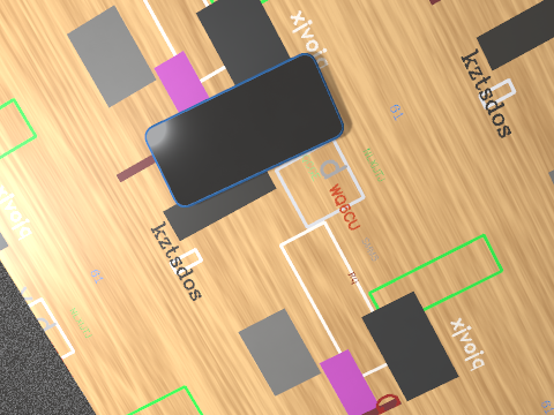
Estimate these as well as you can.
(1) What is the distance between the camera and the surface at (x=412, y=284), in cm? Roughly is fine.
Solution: 37
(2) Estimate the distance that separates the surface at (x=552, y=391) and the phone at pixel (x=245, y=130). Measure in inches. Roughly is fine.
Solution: 13
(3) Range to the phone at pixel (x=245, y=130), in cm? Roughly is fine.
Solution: 34
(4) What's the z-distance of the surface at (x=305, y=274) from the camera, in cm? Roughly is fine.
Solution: 37
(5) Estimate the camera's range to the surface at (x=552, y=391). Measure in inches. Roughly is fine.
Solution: 15
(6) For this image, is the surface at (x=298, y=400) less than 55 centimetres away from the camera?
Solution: yes
